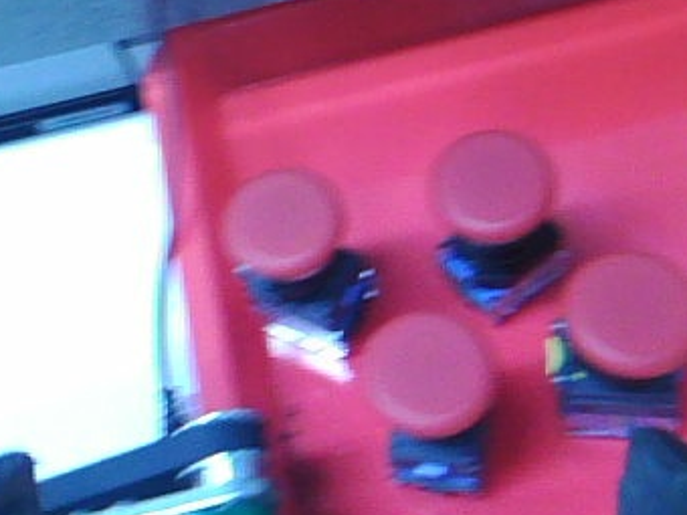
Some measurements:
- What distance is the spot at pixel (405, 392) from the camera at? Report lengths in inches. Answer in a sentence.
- Along the camera's viewing axis, the spot at pixel (405, 392) is 11 in out.
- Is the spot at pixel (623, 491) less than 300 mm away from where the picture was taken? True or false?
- True
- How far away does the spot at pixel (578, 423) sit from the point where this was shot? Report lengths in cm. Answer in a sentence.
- The spot at pixel (578, 423) sits 33 cm from the camera.
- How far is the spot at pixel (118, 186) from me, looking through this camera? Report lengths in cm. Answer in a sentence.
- Seen from the camera, the spot at pixel (118, 186) lies at a depth of 41 cm.
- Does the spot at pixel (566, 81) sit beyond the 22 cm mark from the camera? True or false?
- True
